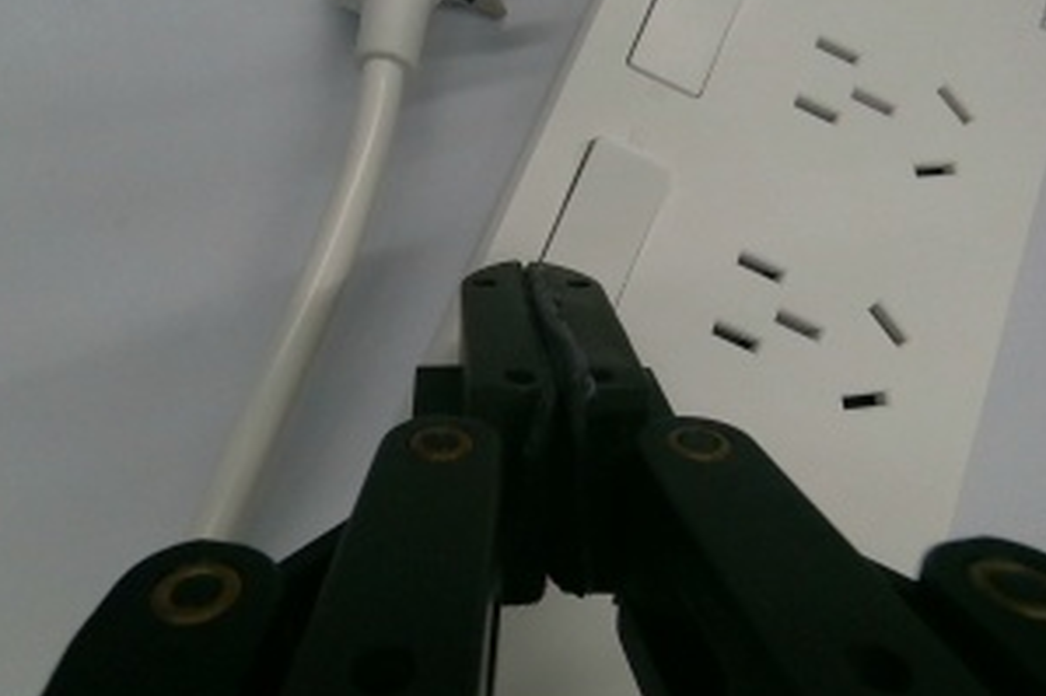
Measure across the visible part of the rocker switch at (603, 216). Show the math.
Real span ≈ 1.4 cm
Endpoints: (567, 200), (647, 236)
Span in pixels = sqrt((647 - 567)^2 + (236 - 200)^2) = 88 px
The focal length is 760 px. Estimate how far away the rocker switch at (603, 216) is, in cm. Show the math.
Depth = focal length * real span / span in pixels = 760 * 1.4 / 88 = 12.1 cm
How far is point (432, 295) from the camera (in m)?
0.141
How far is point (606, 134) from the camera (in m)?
0.123
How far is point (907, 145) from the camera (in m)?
0.131
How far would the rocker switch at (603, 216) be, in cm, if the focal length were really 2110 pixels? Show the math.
Depth = focal length * real span / span in pixels = 2110 * 1.4 / 88 = 33.6 cm
